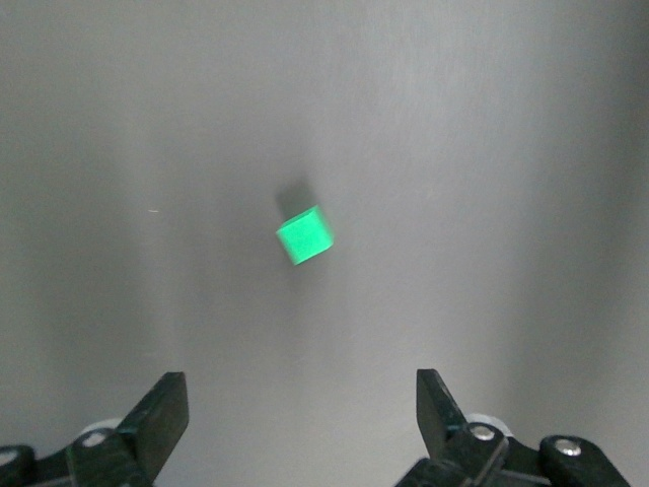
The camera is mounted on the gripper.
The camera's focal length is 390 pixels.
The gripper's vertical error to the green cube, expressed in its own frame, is 2.2 in up.
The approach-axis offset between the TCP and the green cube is 7.6 in.
